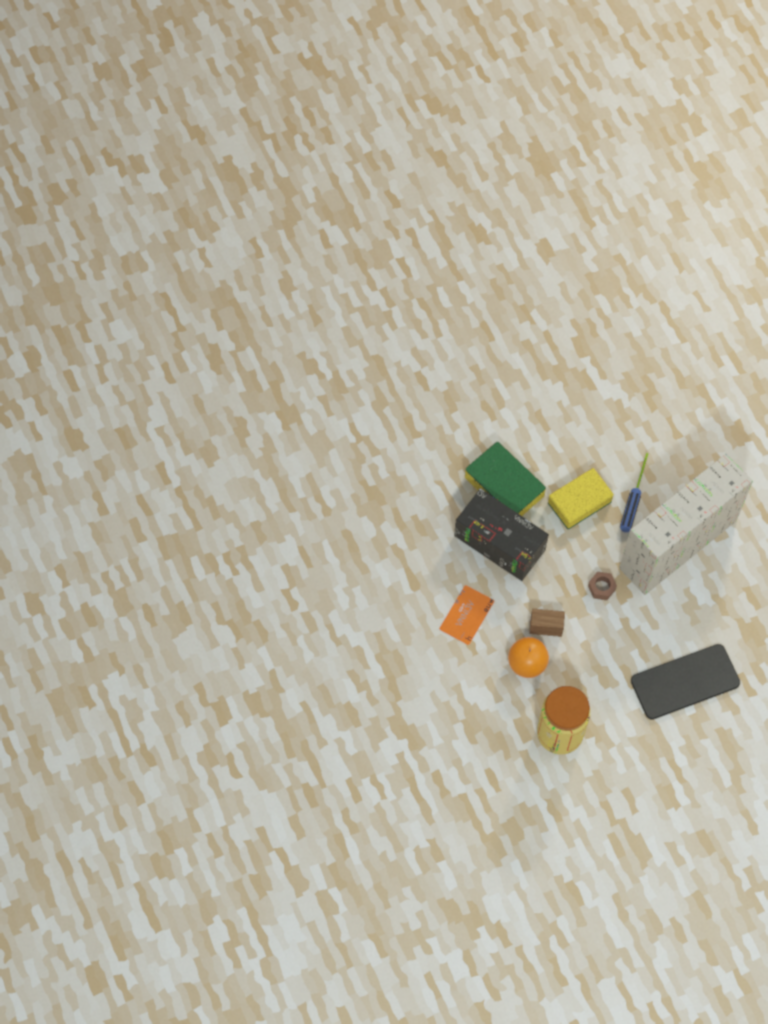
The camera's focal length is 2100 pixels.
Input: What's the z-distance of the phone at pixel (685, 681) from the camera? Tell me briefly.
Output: It's 323 centimeters away.
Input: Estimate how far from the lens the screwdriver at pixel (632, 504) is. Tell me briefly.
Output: About 334 centimeters from the camera.
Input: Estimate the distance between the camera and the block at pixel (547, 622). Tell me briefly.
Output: It's about 323 centimeters away.
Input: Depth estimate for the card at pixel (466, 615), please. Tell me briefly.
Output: I'd estimate 328 centimeters.
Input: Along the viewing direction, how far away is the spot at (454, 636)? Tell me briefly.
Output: It's about 327 centimeters away.
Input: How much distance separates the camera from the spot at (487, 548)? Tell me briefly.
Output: Its depth is about 328 centimeters.
